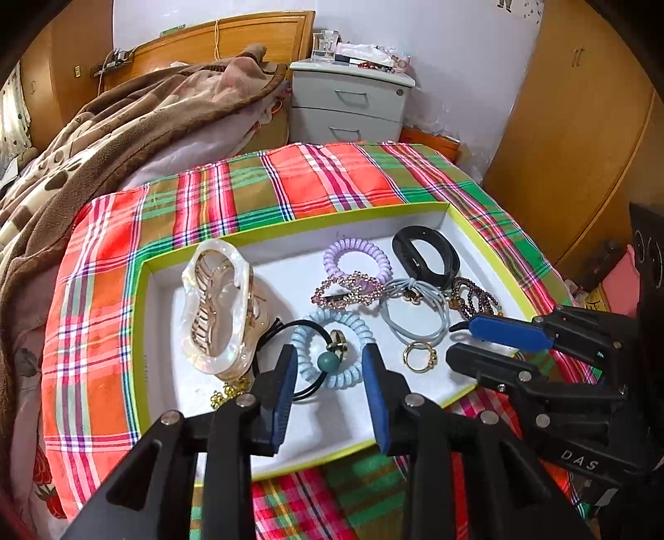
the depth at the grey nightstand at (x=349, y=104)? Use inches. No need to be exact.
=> 27 inches
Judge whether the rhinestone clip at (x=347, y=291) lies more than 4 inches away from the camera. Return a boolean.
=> true
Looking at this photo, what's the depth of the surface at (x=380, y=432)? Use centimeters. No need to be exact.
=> 7 centimeters
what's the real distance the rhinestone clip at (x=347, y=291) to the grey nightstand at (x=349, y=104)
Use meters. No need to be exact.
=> 0.79 meters
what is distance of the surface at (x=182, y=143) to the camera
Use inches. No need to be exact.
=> 15 inches
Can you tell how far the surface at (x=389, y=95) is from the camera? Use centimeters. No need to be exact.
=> 64 centimeters
